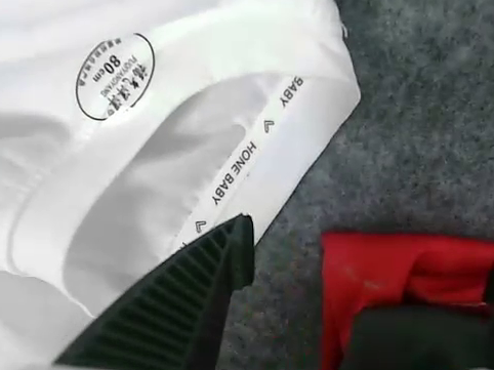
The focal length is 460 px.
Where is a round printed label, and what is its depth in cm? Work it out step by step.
Location: (115, 77)
Edge pixels: (76, 94), (154, 55)
Span in pixels = √((154 - 76)² + (94 - 55)²) = 87 px
Actual span ≈ 3.2 cm
Depth = focal length × actual span / span in pixels = 460 × 3.2 / 87 = 16.9 cm
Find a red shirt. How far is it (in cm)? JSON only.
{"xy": [404, 270], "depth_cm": 17.5}
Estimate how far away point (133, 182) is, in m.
0.168
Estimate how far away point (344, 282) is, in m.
0.182
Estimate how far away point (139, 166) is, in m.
0.168
